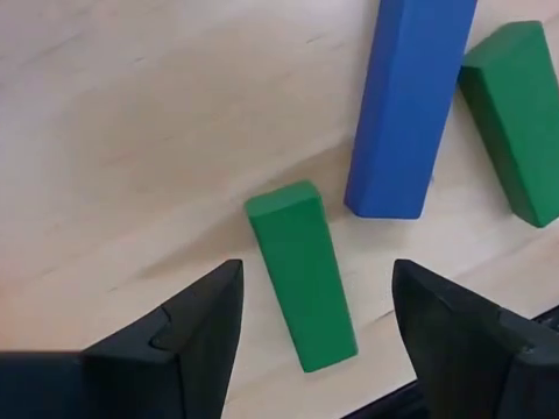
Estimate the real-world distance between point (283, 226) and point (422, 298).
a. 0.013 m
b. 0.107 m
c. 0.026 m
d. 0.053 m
d.
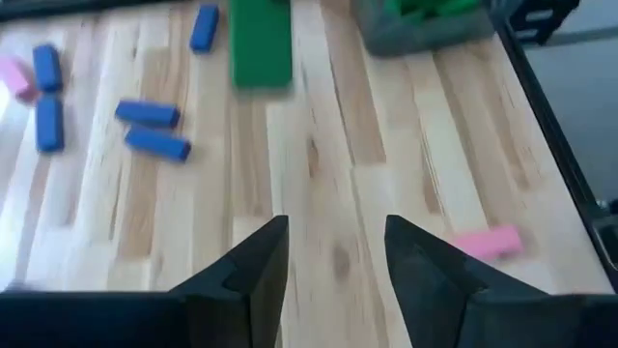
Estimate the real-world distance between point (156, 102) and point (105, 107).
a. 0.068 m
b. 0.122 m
a.
